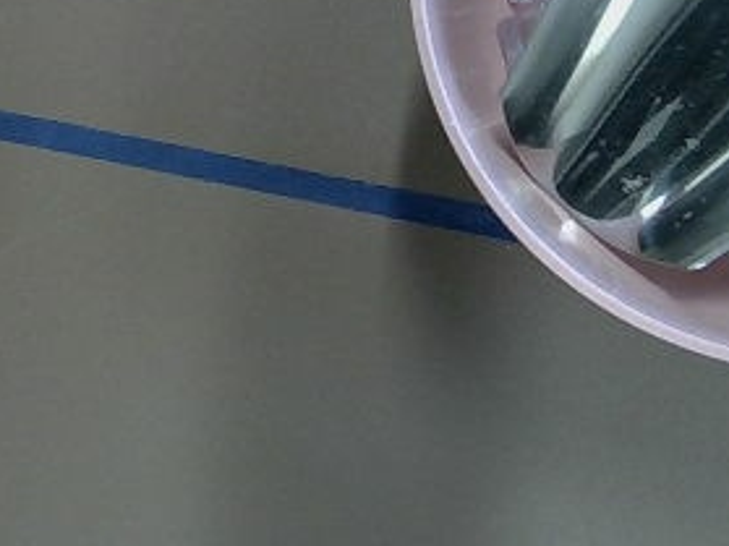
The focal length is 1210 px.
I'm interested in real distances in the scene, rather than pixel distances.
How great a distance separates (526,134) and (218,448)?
0.157 meters

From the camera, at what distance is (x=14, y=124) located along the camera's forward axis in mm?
410

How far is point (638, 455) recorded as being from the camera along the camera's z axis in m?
0.386

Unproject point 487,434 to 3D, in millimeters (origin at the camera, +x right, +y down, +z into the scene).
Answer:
(40, 52, 393)

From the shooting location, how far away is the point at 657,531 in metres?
0.387

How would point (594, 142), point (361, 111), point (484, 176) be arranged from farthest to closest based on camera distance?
1. point (361, 111)
2. point (594, 142)
3. point (484, 176)

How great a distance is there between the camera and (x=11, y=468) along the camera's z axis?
41.7 centimetres

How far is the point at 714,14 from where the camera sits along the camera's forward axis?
0.300m

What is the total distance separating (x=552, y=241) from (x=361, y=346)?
0.372ft

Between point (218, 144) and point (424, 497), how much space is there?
0.438 ft

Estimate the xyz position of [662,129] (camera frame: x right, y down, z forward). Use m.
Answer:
(0.078, -0.037, 0.312)

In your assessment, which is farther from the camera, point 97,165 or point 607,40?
point 97,165

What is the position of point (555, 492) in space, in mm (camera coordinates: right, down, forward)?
(61, 69, 391)

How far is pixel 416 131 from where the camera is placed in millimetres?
392

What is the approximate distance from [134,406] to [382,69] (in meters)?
0.139

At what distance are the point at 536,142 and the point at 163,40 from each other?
147 mm

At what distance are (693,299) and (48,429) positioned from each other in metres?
0.219

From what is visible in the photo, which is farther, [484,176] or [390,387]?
[390,387]

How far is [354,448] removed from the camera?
399 millimetres

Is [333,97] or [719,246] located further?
[333,97]

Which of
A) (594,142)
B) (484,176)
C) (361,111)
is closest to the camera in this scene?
(484,176)

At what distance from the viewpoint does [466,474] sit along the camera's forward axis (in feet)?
1.294

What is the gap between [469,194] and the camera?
0.390 meters
